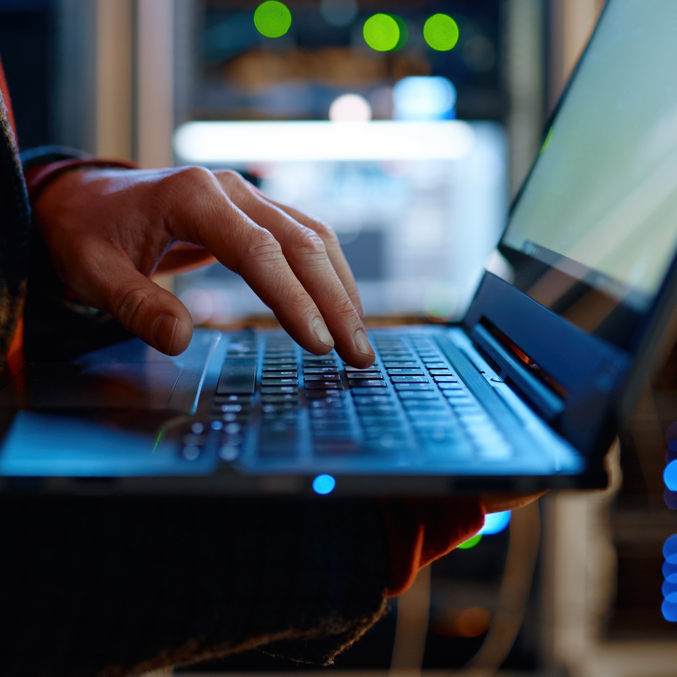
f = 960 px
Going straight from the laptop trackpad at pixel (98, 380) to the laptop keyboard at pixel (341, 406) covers 4.5 in.
